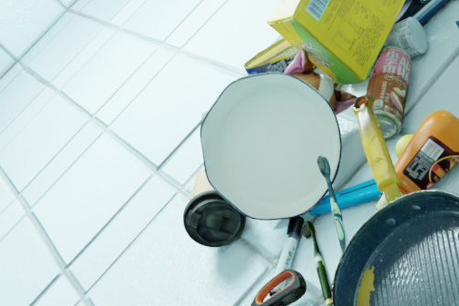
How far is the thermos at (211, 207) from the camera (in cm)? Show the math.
Opposite edges: (194, 182), (241, 235)
Actual size parallel to the image plane ≈ 10.8 cm
Apparent size = √((241 − 194)² + (235 − 182)²) = 71 px
Focal length ≈ 830 px
Distance from the camera = focal length × actual size / apparent size = 830 × 10.8 / 71 = 126.3 cm
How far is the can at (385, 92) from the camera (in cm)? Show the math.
Opposite edges: (399, 48), (383, 137)
Actual size parallel to the image plane ≈ 13.0 cm
Apparent size = √((399 − 383)² + (137 − 48)²) = 90 px
Distance from the camera = focal length × actual size / apparent size = 830 × 13.0 / 90 = 119.9 cm
